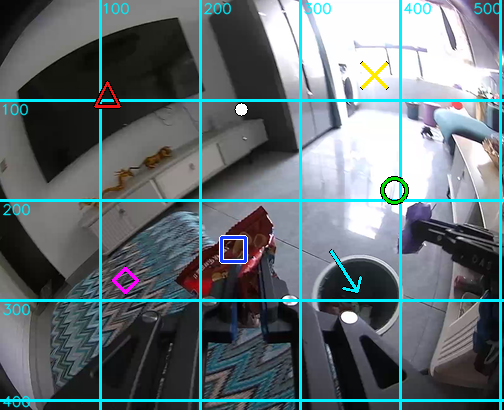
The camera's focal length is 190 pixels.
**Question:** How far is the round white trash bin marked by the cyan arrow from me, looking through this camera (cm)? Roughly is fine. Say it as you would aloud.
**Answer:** fifty centimetres

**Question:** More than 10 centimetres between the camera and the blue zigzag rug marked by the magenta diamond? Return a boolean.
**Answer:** true

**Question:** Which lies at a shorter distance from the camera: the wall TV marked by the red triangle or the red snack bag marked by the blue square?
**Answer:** the red snack bag

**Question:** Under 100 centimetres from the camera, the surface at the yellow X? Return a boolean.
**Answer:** false

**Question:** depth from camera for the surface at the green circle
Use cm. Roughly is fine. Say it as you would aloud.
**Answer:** ninety-nine centimetres

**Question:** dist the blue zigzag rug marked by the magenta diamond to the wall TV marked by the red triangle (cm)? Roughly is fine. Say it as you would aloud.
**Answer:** one hundred forty-three centimetres

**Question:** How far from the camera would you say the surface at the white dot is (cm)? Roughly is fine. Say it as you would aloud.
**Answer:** one hundred eighty-nine centimetres

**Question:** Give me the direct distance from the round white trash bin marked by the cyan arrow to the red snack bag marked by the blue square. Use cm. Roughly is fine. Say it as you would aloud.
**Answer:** fifty-five centimetres

